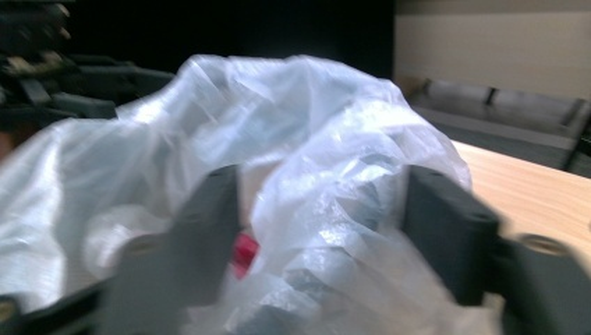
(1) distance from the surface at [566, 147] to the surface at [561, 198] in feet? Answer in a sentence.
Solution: From the surface at [566, 147] to the surface at [561, 198] it is 4.5 ft.
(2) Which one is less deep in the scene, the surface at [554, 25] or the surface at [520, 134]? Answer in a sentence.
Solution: Measured from the camera, the closer of the surface at [554, 25] and the surface at [520, 134] is the surface at [554, 25].
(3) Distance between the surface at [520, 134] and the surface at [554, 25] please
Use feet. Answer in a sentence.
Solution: The surface at [554, 25] lies at a distance from the surface at [520, 134] of about 1.7 ft.
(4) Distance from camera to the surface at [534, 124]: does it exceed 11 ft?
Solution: nope
